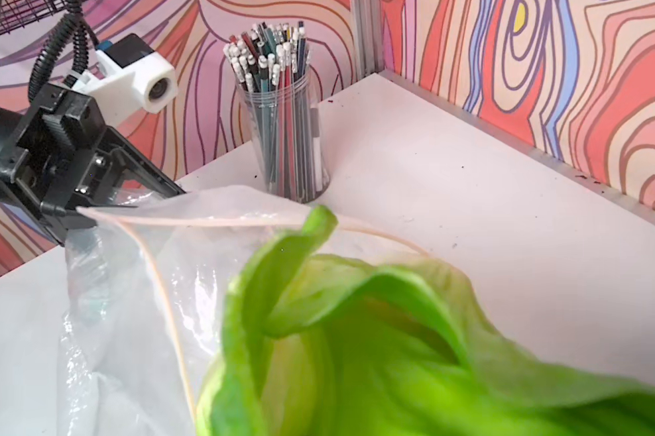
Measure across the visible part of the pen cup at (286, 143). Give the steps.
Actual span: about 7.8 cm
Endpoints: (255, 151), (320, 136)
Apparent span = sqrt((320 - 255)^2 + (151 - 136)^2) = 67 px
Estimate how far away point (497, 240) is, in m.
0.47
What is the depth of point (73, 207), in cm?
28.0
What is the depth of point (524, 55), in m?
0.54
